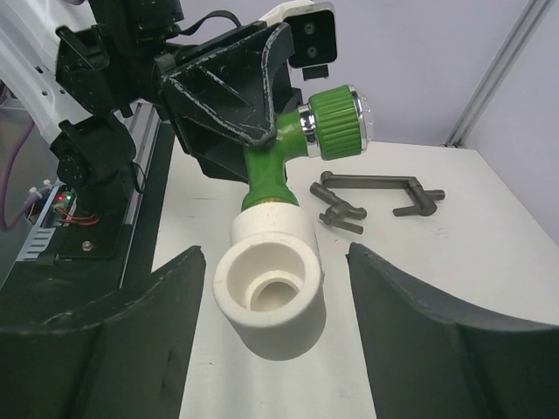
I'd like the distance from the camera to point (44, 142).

23.3 inches

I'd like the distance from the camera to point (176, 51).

10.0 inches

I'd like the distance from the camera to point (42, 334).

1.9 inches

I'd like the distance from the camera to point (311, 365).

15.6 inches

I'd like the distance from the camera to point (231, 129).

6.8 inches

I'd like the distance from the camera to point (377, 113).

31.5 inches

